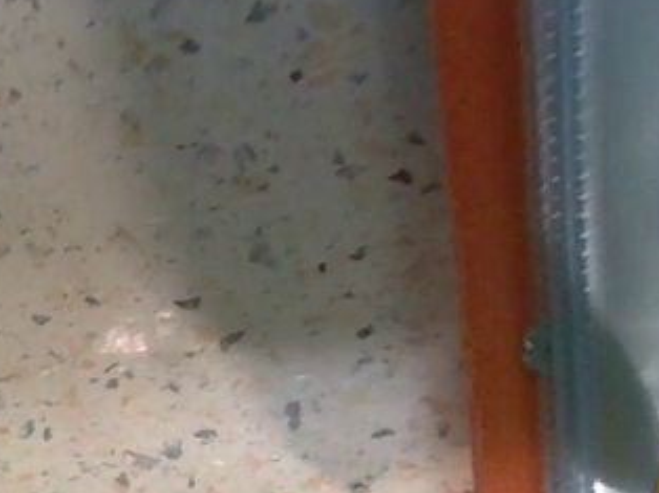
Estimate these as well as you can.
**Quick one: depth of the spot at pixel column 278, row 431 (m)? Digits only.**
0.11

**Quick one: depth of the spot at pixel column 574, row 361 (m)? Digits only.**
0.10

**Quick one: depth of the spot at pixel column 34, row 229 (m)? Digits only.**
0.10

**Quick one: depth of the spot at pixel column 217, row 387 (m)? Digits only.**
0.11

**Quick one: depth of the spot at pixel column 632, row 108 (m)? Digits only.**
0.08

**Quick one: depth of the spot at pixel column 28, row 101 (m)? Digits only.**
0.09

